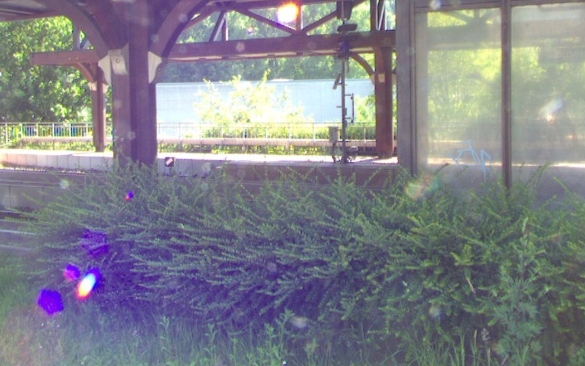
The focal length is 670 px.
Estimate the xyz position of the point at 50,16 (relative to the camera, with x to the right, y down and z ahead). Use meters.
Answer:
(-3.39, -2.23, 8.83)

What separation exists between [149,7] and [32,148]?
795 inches

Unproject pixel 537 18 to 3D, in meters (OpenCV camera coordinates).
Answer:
(1.52, -1.01, 4.44)

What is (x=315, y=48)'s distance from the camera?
18.8 metres

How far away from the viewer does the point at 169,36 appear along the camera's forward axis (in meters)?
6.80

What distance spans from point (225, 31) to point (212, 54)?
60.3 inches

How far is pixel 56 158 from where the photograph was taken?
22256mm

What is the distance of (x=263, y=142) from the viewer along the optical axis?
878 inches

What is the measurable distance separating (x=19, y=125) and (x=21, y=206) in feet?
40.3

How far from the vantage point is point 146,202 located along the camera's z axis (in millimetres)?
4403

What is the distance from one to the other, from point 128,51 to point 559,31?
4126 millimetres

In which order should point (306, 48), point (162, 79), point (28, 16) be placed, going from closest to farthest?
point (162, 79) < point (28, 16) < point (306, 48)

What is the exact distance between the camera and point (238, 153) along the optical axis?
2288 centimetres

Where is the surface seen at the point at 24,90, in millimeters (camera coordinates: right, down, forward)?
(-12392, -4023, 29429)

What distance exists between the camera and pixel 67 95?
96.2 feet

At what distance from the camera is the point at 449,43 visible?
466 centimetres

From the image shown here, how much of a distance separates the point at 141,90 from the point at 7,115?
26886mm

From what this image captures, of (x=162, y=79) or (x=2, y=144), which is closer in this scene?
(x=162, y=79)

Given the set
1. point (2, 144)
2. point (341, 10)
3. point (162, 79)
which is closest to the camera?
point (162, 79)

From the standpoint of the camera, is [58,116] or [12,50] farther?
[12,50]

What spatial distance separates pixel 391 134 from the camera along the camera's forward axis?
781 inches

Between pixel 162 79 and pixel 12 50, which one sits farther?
pixel 12 50

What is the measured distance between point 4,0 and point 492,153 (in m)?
16.5
